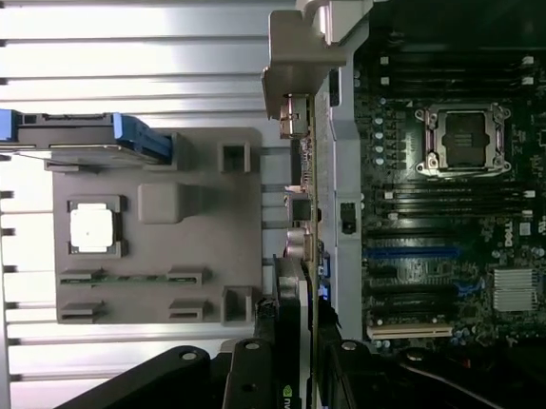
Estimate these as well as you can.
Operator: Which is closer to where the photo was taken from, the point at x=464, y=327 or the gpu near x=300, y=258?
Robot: The gpu near x=300, y=258.
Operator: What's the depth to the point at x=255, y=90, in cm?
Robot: 40.3 cm.
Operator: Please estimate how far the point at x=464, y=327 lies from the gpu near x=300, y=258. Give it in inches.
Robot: 13.0 in.
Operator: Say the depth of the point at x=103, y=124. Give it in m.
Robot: 0.247 m.
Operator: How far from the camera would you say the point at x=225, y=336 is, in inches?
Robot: 16.1 in.
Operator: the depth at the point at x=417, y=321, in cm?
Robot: 39.3 cm.
